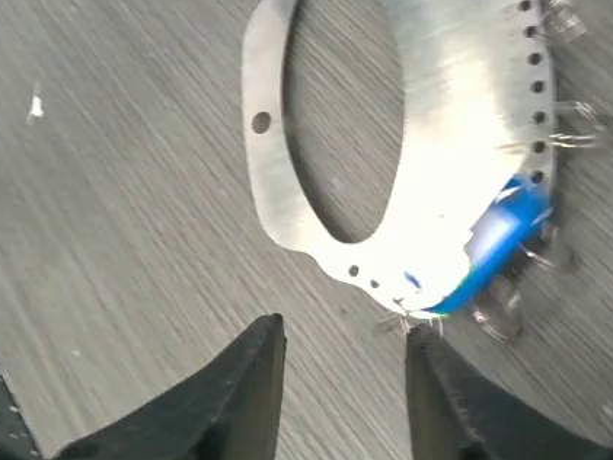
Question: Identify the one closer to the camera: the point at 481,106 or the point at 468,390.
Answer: point at 468,390

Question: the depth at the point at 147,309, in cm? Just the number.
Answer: 28.1

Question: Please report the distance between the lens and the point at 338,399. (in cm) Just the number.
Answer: 22.8

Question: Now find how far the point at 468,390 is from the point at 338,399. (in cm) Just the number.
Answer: 13.7

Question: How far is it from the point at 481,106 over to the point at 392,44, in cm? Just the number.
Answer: 4.5

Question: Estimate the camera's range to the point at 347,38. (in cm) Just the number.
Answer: 24.7

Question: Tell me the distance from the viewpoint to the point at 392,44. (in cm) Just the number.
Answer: 23.7

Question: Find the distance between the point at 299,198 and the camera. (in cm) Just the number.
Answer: 24.7

